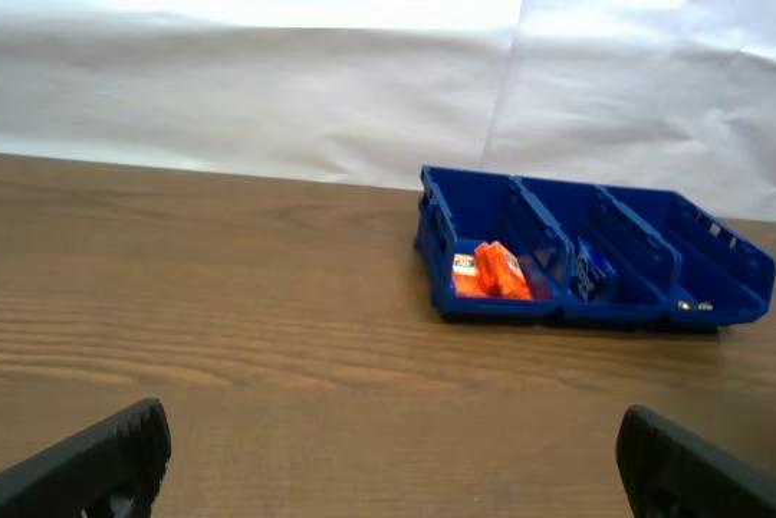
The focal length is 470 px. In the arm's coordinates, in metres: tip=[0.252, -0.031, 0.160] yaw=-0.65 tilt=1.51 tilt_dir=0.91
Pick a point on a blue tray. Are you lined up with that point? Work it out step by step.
Blue tray: pixel (428, 229)
Going straight down, the gripper lands: below the picture
Gap right in the picture ≈ 0.040 m
Gap up in the picture ≈ 0.336 m
Picture right, in the arm's axes = (cos(yaw), sin(yaw)) = (cos(-0.65), sin(-0.65)) = (0.796, -0.605)
Picture up, in the arm's axes = (-sin(yaw), cos(yaw)) = (0.605, 0.796)
Move = gap right * picture right + gap up * picture up = 0.040 * (0.796, -0.605) + 0.336 * (0.605, 0.796) = (0.235, 0.243) m
New position = tip + move = (0.252, -0.031) + (0.235, 0.243) = (0.487, 0.212) m
Length of the move = sqrt(0.235^2 + 0.243^2) = 0.338 m
Lined up (within 0.02 m)? 0.338 >= 0.02, so no
